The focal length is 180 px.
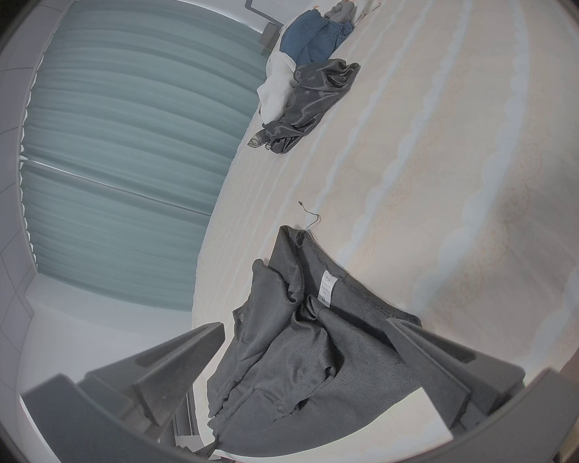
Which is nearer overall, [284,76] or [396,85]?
[396,85]

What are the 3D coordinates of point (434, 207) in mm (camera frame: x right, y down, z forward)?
(98, -17, 97)

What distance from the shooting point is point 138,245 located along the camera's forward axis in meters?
1.559

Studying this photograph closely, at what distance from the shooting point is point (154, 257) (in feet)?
5.545

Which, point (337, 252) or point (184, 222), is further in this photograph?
point (184, 222)

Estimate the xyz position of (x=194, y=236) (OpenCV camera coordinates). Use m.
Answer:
(-1.007, 0.044, 1.751)

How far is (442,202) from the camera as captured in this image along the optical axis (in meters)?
0.092

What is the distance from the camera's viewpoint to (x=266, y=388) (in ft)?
0.559

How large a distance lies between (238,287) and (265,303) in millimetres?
174

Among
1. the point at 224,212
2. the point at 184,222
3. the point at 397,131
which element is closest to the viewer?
the point at 397,131

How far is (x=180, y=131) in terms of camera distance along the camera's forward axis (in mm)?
1223

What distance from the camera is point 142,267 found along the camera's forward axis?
5.530ft

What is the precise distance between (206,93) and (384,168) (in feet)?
5.369

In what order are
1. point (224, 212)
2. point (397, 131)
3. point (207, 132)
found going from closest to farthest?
point (397, 131) → point (224, 212) → point (207, 132)

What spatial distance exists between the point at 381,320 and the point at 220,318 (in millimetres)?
467

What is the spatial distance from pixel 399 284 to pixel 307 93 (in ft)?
0.980

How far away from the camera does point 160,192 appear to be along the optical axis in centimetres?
140.8

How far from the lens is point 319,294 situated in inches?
6.58

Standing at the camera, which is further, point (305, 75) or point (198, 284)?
point (198, 284)

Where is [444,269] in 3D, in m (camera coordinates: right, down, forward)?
(0.094, 0.023, 0.083)

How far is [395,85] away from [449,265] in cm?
19.8

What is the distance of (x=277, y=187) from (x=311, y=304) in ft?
0.757

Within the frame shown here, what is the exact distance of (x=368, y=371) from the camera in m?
0.091
